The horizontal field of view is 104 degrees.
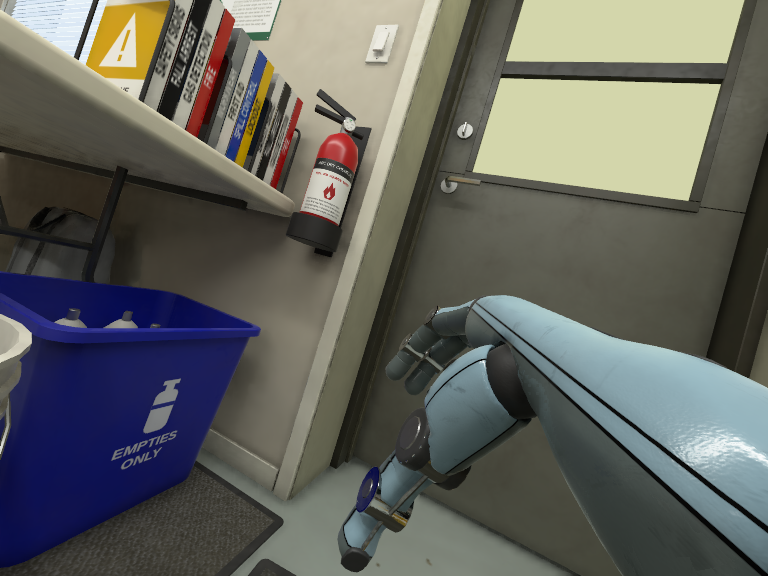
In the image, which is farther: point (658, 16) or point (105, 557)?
point (658, 16)

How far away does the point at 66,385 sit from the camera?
17.88 inches

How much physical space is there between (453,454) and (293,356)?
0.790m

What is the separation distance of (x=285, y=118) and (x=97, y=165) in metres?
0.681

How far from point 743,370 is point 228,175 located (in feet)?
4.018

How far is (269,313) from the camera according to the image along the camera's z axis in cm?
87.9

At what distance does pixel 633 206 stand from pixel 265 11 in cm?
134.8

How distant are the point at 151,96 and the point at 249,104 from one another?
0.724 feet

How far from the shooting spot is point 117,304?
791 millimetres

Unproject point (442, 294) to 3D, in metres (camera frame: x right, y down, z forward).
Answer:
(0.200, 0.022, 1.030)

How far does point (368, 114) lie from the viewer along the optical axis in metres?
0.854

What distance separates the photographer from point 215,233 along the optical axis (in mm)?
986

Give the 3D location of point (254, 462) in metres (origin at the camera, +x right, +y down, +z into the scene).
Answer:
(-0.353, 0.475, 0.822)

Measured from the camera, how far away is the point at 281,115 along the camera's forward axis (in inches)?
31.58

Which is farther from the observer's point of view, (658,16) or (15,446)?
(658,16)

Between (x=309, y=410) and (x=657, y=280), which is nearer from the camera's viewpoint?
(x=309, y=410)

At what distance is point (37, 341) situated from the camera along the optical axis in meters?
0.440

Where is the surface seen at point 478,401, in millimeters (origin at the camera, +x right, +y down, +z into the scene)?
(31, 37, 99)

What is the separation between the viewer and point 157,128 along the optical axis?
1.605ft

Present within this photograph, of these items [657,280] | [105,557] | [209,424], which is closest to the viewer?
[105,557]

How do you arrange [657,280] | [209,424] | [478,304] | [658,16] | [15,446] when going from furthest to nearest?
[658,16] > [657,280] > [209,424] > [15,446] > [478,304]

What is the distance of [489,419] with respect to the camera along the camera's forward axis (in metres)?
0.098
